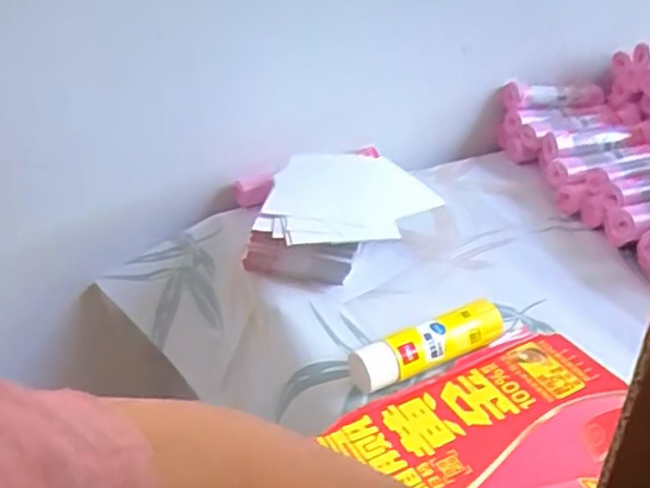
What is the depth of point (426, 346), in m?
0.417
